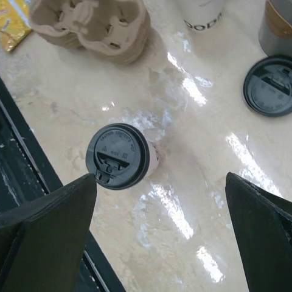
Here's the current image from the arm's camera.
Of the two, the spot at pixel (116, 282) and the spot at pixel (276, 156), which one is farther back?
The spot at pixel (116, 282).
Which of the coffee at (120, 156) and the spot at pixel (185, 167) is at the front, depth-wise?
The coffee at (120, 156).
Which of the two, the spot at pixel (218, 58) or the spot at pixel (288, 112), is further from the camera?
The spot at pixel (218, 58).
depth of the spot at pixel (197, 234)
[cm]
38.5 centimeters.
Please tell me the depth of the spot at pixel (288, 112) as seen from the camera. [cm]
34.0 centimeters.
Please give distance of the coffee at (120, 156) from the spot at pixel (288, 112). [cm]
25.4 centimeters.
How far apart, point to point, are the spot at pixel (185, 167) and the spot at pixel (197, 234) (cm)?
11.3 centimeters.
